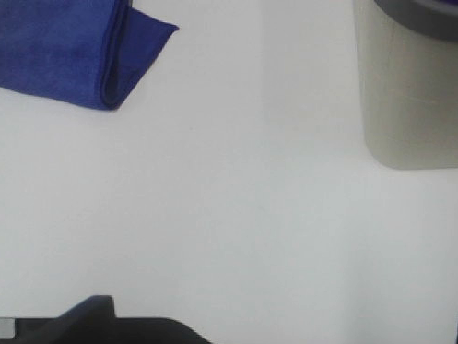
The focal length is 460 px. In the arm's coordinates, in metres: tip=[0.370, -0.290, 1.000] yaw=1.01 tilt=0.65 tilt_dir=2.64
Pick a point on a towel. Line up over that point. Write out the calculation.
Towel: at (83, 53)
Spot straight below the gripper: (289, 335)
Error right in the image: about -0.187 m
Error up in the image: about 0.246 m
Image right, in the arm's axes = (cos(yaw), sin(yaw)) = (cos(1.01), sin(1.01)) = (0.532, 0.847)
Image up, in the arm's axes = (-sin(yaw), cos(yaw)) = (-0.847, 0.532)
Move = error right * image right + error up * image up = -0.187 * (0.532, 0.847) + 0.246 * (-0.847, 0.532) = (-0.308, -0.028) m
New position = tip + move = (0.370, -0.290) + (-0.308, -0.028) = (0.062, -0.318) m
Length of the move = sqrt((-0.308)^2 + (-0.028)^2) = 0.309 m
Lined up before the move (within 0.02 m)? 0.309 >= 0.02, so no
